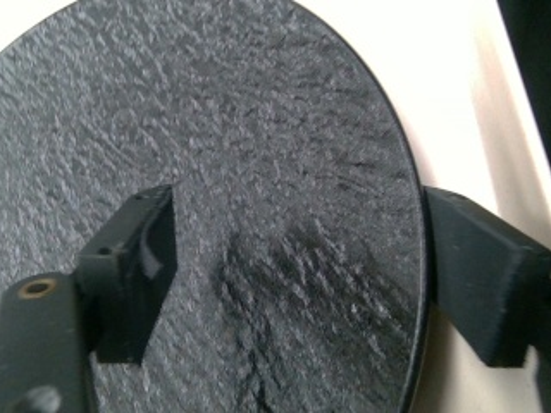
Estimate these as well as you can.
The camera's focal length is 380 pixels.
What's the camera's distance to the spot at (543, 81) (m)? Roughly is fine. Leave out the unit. 0.11
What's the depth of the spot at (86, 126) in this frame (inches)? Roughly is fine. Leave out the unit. 5
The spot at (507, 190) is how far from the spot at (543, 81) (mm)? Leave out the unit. 35
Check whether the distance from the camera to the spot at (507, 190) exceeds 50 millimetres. Yes
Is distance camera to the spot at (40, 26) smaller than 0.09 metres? No
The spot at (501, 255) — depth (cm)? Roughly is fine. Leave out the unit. 7
